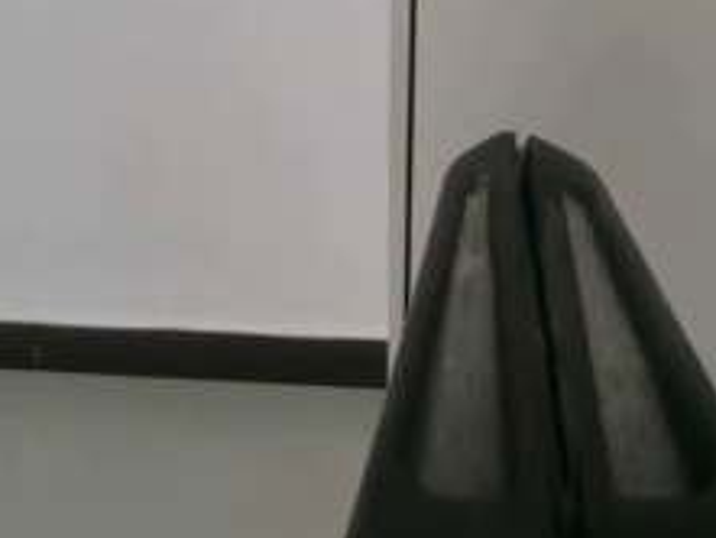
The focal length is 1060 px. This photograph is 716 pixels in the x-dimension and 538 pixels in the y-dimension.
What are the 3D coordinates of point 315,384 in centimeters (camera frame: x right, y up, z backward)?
(-3.8, -10.0, -95.7)

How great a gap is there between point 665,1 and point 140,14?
414mm

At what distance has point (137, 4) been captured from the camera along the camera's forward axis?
0.718 m

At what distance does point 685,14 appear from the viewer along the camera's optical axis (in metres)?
0.421

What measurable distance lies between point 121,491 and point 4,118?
315 mm

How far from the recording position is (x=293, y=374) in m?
0.954

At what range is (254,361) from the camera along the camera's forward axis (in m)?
0.946

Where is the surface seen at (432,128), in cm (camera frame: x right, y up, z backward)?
(3.2, 6.2, -46.3)

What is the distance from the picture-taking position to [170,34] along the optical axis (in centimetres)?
73.2

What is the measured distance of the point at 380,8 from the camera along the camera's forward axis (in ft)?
2.313

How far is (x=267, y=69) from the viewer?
2.442 feet

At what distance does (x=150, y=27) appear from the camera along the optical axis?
0.729 metres

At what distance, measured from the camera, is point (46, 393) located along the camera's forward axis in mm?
962

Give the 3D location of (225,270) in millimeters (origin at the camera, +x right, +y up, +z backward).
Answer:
(-109, 0, -886)

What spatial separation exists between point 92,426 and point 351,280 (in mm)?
259

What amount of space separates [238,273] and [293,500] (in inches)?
7.50
